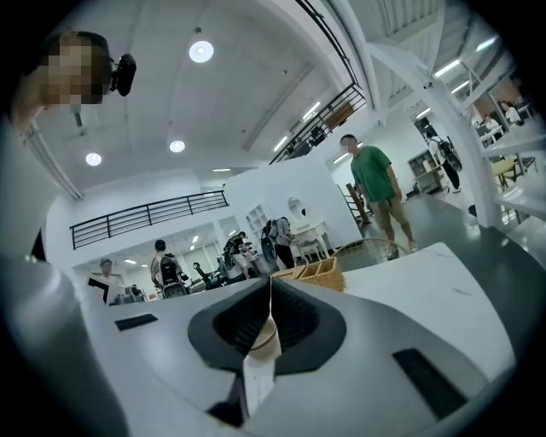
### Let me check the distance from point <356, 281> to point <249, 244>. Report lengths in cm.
432 cm

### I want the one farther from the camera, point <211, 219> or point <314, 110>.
point <314, 110>

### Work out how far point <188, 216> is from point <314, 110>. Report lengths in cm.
797 cm

